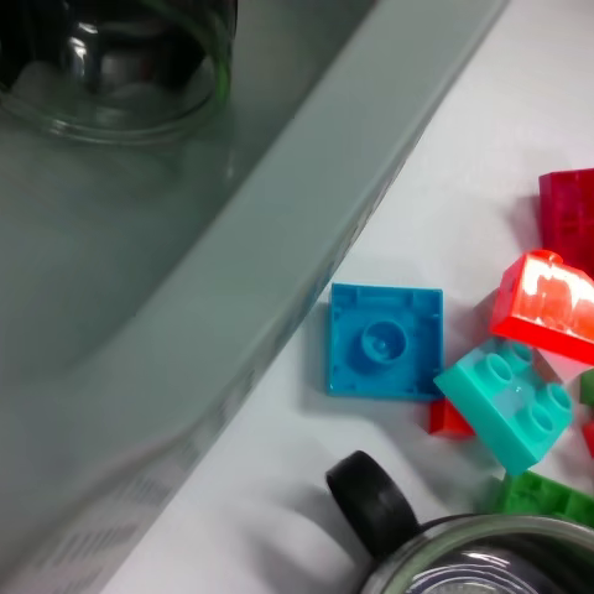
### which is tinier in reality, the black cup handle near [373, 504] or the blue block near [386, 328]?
black cup handle

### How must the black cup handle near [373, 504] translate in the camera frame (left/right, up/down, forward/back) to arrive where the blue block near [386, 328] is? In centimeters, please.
right 1.2; up 4.1; forward 3.7

